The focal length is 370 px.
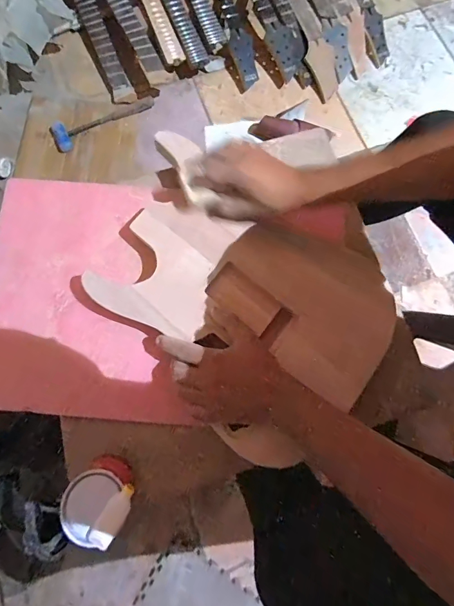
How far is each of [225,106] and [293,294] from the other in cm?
71.6

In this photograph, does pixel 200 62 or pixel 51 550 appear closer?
pixel 51 550

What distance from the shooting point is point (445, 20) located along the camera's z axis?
3.448 feet

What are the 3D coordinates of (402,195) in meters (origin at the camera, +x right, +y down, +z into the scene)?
(0.206, -0.133, 0.431)

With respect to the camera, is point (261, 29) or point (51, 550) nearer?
point (51, 550)

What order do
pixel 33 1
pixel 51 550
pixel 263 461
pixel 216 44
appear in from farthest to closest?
1. pixel 216 44
2. pixel 33 1
3. pixel 51 550
4. pixel 263 461

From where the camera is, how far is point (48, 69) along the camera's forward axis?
0.911 meters

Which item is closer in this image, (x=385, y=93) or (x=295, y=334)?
(x=295, y=334)

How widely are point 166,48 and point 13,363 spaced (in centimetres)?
93.5

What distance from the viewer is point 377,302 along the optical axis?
529mm

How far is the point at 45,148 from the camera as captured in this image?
899mm

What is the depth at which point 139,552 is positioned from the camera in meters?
0.949

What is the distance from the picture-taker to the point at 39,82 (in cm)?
91.4

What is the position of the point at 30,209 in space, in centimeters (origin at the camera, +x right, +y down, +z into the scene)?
(-30.5, -14.8, 52.4)

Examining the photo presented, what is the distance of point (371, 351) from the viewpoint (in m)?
0.516

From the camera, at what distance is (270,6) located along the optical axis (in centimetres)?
91.7

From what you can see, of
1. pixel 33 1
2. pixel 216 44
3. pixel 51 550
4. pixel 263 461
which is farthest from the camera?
pixel 216 44

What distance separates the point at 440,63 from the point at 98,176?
1095mm

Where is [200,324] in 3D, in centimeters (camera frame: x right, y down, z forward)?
(-3.8, 2.0, 50.2)

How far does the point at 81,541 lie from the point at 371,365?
39.2 cm

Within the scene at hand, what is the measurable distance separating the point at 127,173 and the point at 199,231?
0.567 m

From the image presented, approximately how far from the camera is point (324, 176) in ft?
1.463

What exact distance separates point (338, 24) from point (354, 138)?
13.76 inches
